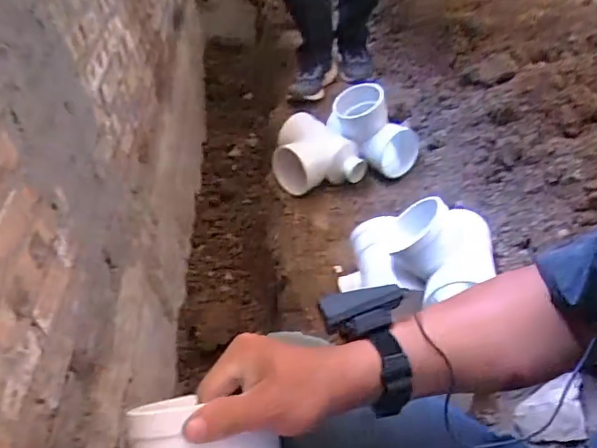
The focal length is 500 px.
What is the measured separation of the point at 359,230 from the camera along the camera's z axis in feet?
3.05

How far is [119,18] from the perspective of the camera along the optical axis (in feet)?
3.97

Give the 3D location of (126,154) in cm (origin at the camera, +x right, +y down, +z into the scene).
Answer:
(-38.1, -15.4, 111.9)

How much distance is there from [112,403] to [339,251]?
1.641ft

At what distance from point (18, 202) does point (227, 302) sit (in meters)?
0.71

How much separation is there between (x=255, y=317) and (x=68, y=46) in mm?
728

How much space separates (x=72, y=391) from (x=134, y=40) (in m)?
0.92

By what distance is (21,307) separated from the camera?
631 mm

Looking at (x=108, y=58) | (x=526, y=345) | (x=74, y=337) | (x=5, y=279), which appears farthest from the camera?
(x=108, y=58)

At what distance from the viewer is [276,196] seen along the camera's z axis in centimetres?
124.4

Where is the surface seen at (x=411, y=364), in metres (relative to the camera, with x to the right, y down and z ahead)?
(0.090, 0.112, 0.400)

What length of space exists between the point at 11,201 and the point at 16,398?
0.24m

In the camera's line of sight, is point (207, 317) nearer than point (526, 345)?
No

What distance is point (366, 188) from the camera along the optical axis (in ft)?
3.93

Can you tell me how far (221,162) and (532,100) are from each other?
110.2 centimetres

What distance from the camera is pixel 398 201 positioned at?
1157 mm

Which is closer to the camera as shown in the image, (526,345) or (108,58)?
(526,345)

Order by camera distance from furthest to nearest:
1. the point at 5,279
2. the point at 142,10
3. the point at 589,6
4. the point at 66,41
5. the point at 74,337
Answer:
the point at 589,6 → the point at 142,10 → the point at 66,41 → the point at 74,337 → the point at 5,279

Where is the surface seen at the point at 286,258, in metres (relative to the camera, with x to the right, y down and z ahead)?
(-0.025, 0.072, 1.035)

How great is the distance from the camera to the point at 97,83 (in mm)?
1012

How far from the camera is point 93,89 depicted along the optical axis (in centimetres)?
98.0

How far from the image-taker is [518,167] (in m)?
0.99
